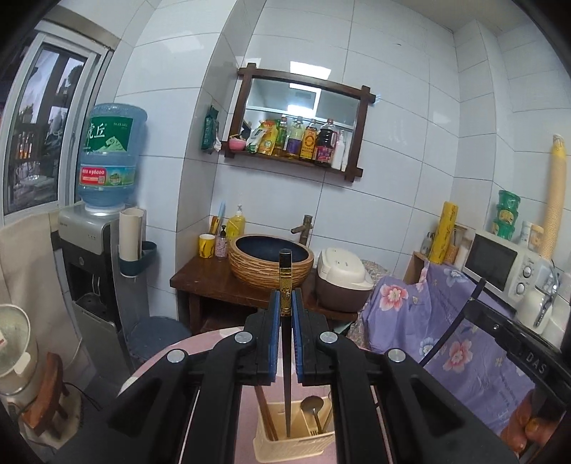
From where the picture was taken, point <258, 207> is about one hundred nineteen centimetres away.
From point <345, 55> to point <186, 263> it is one hundred forty-seven centimetres.
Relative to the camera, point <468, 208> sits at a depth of ninety-six centimetres.
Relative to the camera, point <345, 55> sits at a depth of ninety-two centimetres.
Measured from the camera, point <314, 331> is eight centimetres away.
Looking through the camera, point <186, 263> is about ninety-six centimetres away.
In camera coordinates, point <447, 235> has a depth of ninety-nine centimetres.
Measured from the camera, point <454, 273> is eighty-five centimetres away.
